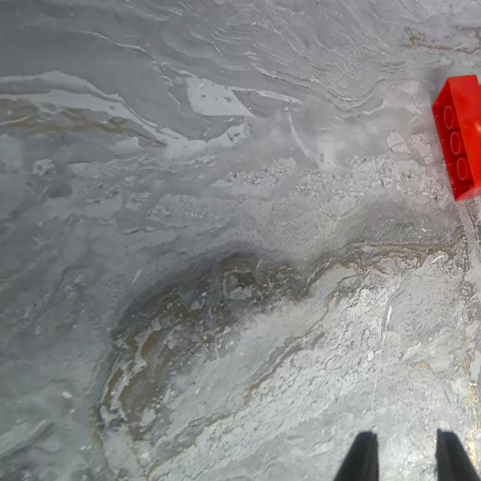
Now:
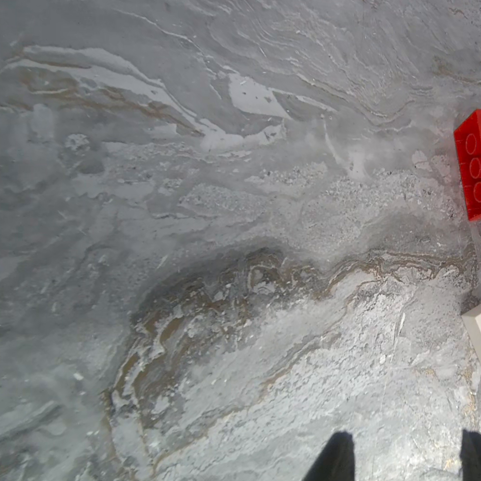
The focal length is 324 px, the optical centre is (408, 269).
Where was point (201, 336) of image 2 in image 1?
[181, 346]
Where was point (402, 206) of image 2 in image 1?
[380, 193]
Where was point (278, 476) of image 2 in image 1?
[271, 480]
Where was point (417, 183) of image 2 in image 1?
[395, 167]
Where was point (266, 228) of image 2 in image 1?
[237, 232]
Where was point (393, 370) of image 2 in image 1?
[383, 366]
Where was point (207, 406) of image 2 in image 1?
[192, 415]
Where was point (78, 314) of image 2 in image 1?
[61, 335]
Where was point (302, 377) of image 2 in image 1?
[287, 380]
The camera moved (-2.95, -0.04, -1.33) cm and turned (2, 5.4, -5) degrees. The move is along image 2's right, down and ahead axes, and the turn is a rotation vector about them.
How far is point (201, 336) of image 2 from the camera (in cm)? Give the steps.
Same point in image 1: (181, 346)
Lens distortion: small
Corrected for the turn = (181, 346) rotated by (-2, -5.4, 5) degrees = (123, 341)
Parallax in x = 123 - 201 = -78 px
Pixels from centre = 123 - 408 = -285 px
Depth = (focal length × move right - pixels from centre × move ahead) / parallax = (324 × (-2.95) - (-285) × (-1.33)) / (-78) = (-955.8 - 379.05) / (-78) = -1334.85 / (-78) = 17.1 cm
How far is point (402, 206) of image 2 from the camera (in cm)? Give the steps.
Same point in image 1: (380, 193)
Lens distortion: small, but non-square pixels can throw off triangulation
Depth ≈ 21.9 cm
